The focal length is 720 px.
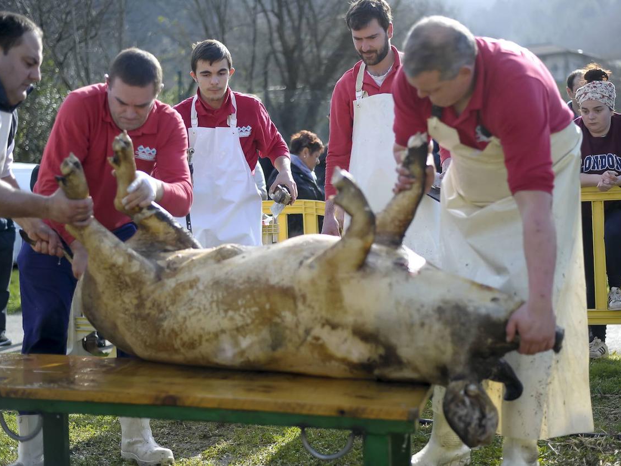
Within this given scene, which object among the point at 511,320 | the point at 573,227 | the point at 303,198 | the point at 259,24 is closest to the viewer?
the point at 511,320

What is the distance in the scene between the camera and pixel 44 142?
13.1 meters

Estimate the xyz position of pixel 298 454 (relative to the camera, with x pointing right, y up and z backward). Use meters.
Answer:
(-0.07, -1.21, -3.95)

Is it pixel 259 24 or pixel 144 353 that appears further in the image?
pixel 259 24

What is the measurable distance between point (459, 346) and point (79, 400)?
143 centimetres

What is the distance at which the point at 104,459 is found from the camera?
3.97m

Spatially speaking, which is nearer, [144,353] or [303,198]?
[144,353]

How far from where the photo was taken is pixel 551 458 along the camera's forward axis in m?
3.73

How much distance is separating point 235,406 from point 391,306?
68 centimetres

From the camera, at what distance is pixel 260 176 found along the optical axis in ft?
18.8

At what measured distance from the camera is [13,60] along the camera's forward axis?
3.18 metres

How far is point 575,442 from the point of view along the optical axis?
387cm

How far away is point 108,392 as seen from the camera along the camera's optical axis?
266 cm

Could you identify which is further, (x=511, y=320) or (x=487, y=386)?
(x=487, y=386)

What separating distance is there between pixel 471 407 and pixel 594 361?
11.5 feet

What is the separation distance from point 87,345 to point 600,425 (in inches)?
114

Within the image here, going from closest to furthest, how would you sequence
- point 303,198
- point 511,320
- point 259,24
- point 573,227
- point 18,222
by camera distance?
point 511,320, point 573,227, point 18,222, point 303,198, point 259,24

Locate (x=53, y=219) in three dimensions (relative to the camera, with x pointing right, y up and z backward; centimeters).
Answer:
(-112, 6, -313)

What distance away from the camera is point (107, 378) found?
114 inches

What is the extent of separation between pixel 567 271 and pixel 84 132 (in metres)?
2.32

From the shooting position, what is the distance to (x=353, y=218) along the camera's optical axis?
2687 mm

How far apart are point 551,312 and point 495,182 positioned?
0.69 meters

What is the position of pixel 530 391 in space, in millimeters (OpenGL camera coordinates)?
(888, -638, -2920)
